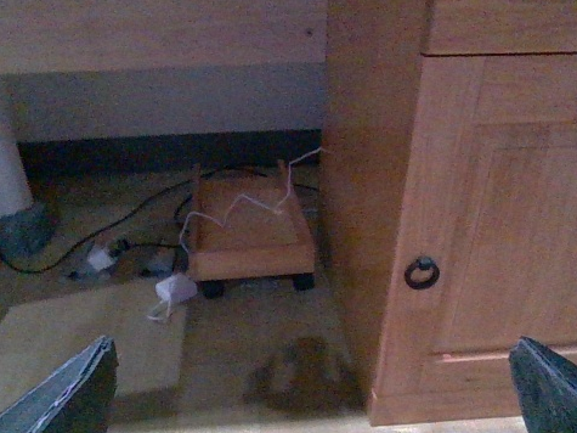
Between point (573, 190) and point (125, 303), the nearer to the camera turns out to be point (573, 190).
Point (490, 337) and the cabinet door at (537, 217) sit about 17.3 centimetres from each other.
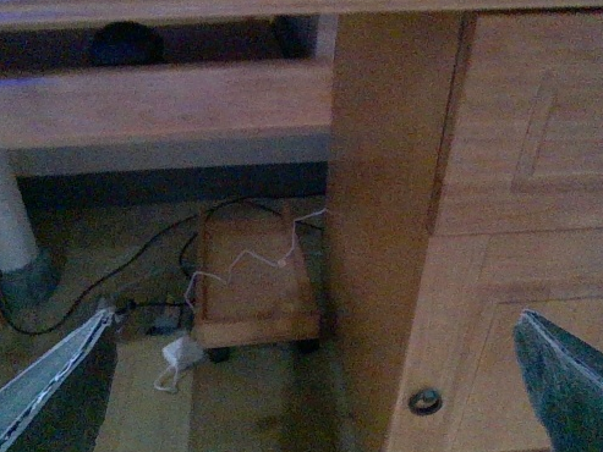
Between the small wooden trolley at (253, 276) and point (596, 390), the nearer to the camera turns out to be point (596, 390).
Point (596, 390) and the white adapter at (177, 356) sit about 100.3 centimetres from each other.
